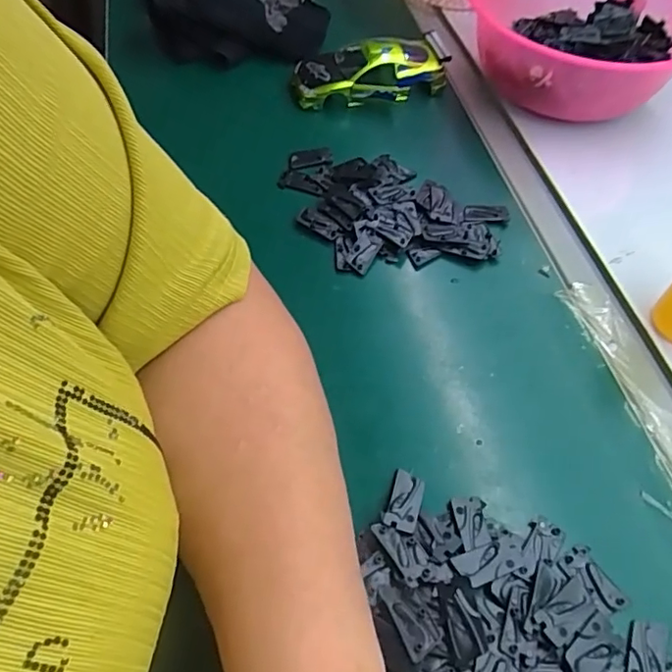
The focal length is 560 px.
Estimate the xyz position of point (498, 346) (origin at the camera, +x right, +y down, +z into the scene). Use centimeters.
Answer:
(10.2, 0.7, 34.9)

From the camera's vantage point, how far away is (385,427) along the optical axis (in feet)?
1.081

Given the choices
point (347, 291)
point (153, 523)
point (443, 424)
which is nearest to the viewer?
point (153, 523)

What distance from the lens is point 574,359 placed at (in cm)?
34.4

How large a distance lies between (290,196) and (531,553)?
287 millimetres

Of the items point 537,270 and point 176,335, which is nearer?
point 176,335

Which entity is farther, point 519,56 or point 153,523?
point 519,56

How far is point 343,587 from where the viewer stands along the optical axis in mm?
224

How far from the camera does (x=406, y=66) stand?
0.466 meters

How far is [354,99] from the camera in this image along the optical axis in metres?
0.472

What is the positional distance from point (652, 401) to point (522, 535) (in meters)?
0.120

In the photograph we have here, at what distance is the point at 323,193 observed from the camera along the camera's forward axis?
1.371ft

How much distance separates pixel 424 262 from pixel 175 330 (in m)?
0.196

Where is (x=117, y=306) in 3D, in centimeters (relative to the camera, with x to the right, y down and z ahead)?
(-8.4, -1.2, 22.3)

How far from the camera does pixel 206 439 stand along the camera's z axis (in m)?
0.238

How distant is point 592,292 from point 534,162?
5.04 inches

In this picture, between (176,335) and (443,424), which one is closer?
(176,335)

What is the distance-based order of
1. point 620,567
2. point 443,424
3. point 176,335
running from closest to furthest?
point 176,335 < point 620,567 < point 443,424

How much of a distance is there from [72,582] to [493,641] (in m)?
0.184

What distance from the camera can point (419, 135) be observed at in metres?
0.487

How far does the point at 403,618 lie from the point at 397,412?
0.112 meters

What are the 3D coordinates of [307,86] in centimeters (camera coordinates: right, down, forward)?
(-2.4, -20.8, 46.8)

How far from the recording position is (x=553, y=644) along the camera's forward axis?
0.254 m
